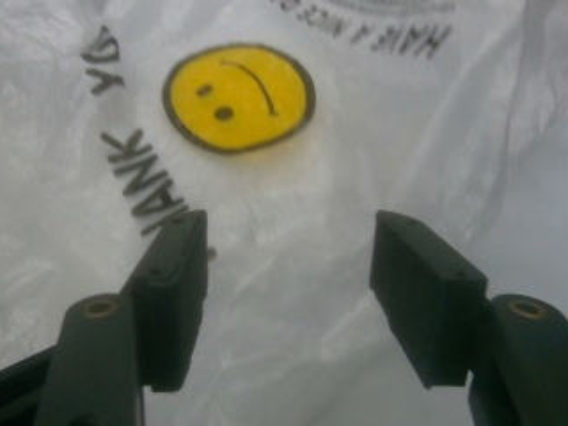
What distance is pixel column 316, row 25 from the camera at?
28.7 centimeters.

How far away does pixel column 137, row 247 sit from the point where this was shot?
19.3 centimeters.

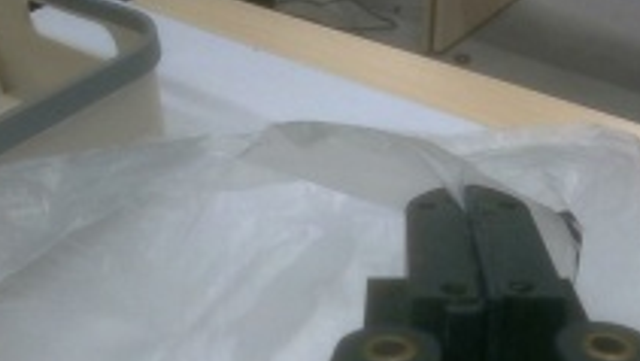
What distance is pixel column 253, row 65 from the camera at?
51.3 centimeters.

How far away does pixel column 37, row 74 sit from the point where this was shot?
45.9 centimeters.

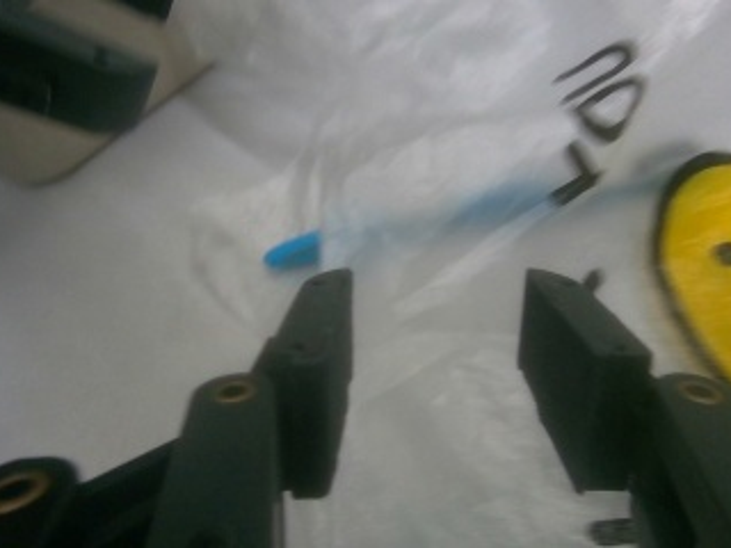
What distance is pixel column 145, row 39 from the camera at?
25.1 centimeters.

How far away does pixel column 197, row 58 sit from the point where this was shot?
28.2 centimeters.

